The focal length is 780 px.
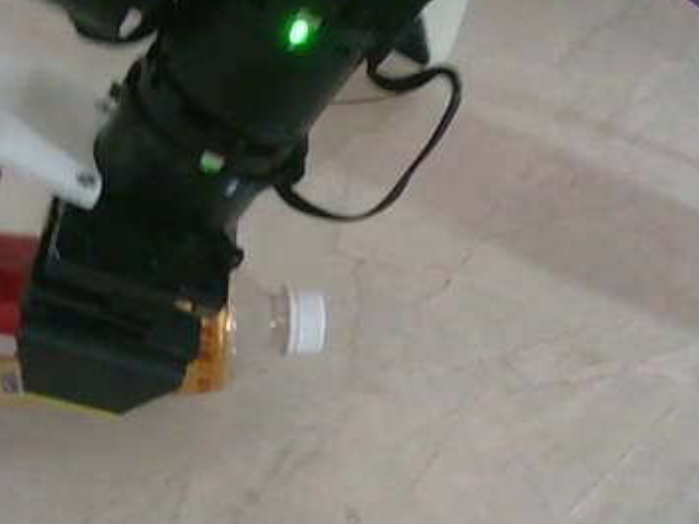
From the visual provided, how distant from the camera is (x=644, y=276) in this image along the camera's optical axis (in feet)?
1.618

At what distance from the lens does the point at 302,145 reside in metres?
0.268

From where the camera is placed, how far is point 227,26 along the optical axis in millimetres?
220

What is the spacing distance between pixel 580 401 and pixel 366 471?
5.11 inches

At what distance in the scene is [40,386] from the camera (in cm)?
28.8

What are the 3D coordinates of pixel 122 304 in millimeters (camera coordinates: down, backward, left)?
(14, -267, 75)

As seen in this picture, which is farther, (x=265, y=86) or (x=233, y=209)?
(x=233, y=209)

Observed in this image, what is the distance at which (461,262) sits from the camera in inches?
18.99

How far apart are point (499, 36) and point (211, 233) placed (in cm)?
44.0

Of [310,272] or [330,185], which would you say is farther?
[330,185]

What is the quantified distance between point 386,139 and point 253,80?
325 mm

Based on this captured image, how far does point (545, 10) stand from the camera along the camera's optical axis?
68.1 centimetres

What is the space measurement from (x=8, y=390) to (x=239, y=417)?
119mm

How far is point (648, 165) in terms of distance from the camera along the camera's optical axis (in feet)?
1.854

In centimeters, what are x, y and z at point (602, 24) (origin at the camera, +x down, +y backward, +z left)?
(-21.2, -68.2, -22.6)

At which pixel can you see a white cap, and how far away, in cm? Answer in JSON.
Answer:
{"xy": [302, 324], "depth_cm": 37.2}

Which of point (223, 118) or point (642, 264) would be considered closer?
point (223, 118)

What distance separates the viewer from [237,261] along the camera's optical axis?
293 mm
